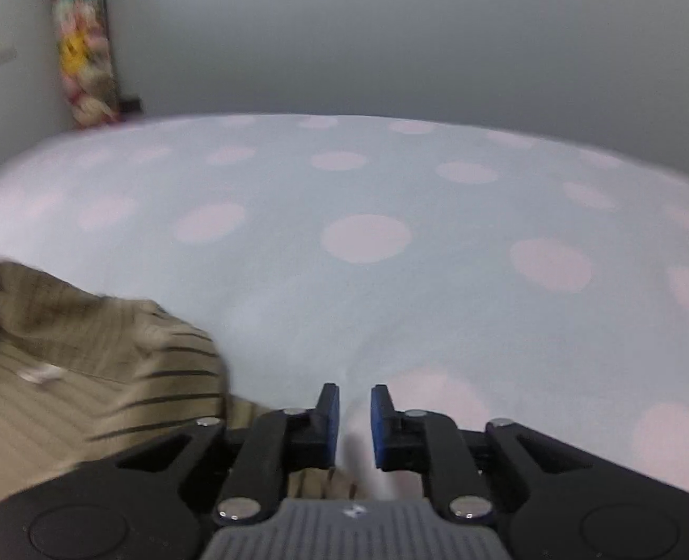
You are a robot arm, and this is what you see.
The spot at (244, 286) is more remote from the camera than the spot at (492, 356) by 3.1 cm.
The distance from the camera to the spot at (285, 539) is 4.5 cm.
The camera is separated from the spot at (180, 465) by 6.1 cm.
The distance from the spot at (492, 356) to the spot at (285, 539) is 12.4 cm.
